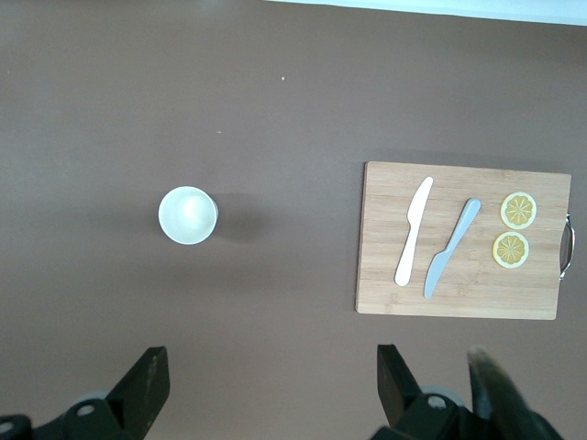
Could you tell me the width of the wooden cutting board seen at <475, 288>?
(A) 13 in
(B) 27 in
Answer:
A
